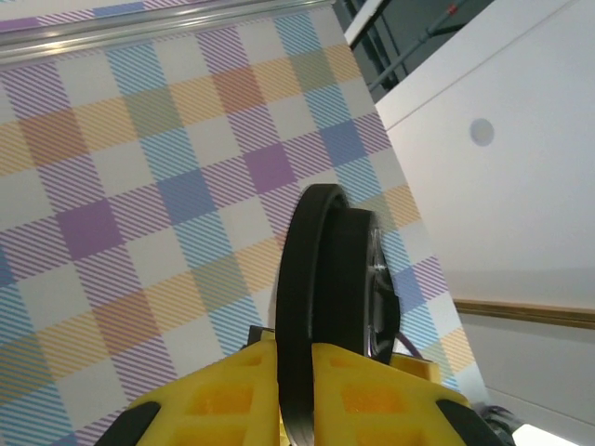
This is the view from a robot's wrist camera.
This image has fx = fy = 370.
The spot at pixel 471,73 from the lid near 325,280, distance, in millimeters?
Approx. 2090mm.
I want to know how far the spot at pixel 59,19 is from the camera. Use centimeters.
Approx. 62.7cm.
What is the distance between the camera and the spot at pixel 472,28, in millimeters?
Approx. 1731mm.
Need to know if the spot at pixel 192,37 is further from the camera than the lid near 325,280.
Yes.
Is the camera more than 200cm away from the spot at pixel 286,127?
No.
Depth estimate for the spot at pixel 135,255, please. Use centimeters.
Approx. 65.5cm.
